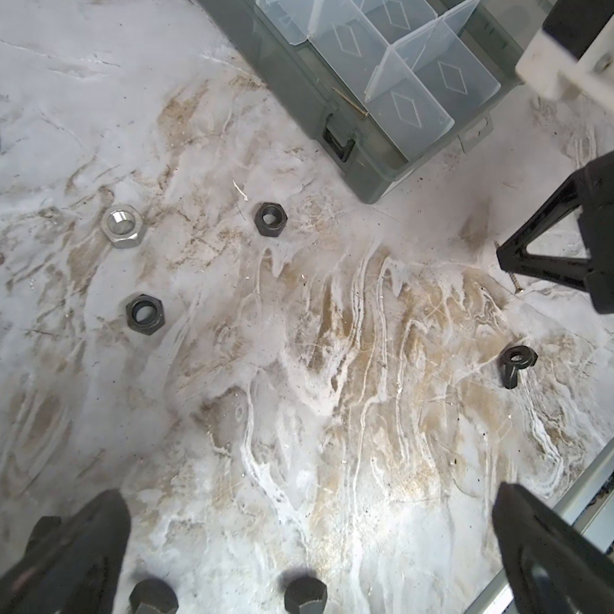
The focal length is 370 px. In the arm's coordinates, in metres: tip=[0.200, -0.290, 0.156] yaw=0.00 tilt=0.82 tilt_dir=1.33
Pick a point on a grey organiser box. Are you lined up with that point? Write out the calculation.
Grey organiser box: pixel (373, 38)
Going straight down, the gripper lands at: (250, 470)
Offset right in the picture ≈ 0.073 m
Offset up in the picture ≈ 0.283 m
Picture right, in the arm's axes = (cos(yaw), sin(yaw)) = (cos(0.00), sin(0.00)) = (1.000, 0.000)
Picture up, in the arm's axes = (-sin(yaw), cos(yaw)) = (0.000, 1.000)
Move = offset right × picture right + offset up × picture up = 0.073 × (1.000, 0.000) + 0.283 × (0.000, 1.000) = (0.073, 0.283) m
Target = tip + move = (0.200, -0.290) + (0.073, 0.283) = (0.273, -0.007) m
Distance to move = √(0.073² + 0.283²) = 0.292 m
Lined up (within 0.02 m)? 0.292 ≥ 0.02, so no
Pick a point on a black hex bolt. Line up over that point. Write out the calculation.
Black hex bolt: pixel (145, 318)
Going straight down, the gripper lands at: (250, 470)
Offset right in the picture ≈ -0.070 m
Offset up in the picture ≈ 0.085 m
Picture right, in the arm's axes = (cos(yaw), sin(yaw)) = (cos(0.00), sin(0.00)) = (1.000, 0.000)
Picture up, in the arm's axes = (-sin(yaw), cos(yaw)) = (0.000, 1.000)
Move = offset right × picture right + offset up × picture up = -0.070 × (1.000, 0.000) + 0.085 × (0.000, 1.000) = (-0.070, 0.085) m
Target = tip + move = (0.200, -0.290) + (-0.070, 0.085) = (0.130, -0.205) m
Distance to move = √((-0.070)² + 0.085²) = 0.110 m
Already lined up (within 0.02 m)? 0.110 ≥ 0.02, so no
